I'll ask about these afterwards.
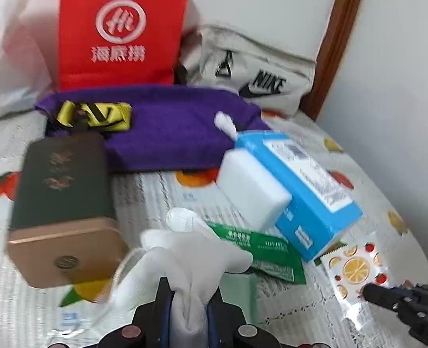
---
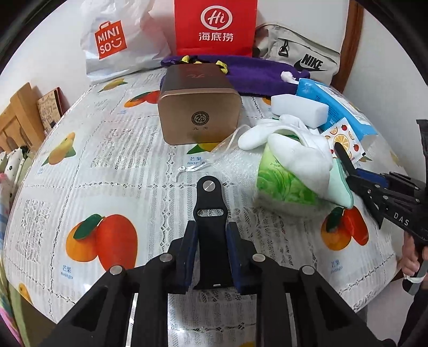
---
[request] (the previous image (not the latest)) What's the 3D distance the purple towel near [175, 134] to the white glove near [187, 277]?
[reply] roughly 277 mm
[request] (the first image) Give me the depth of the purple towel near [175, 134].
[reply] roughly 353 mm
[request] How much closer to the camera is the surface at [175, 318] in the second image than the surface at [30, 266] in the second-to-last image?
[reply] 35 mm
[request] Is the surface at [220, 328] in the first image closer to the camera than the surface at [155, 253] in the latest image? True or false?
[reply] true
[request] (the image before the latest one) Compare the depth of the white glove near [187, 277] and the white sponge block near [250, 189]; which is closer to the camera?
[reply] the white glove
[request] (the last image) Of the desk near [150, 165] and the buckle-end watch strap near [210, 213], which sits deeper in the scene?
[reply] the desk
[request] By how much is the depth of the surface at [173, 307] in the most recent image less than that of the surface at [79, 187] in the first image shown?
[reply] 62 mm
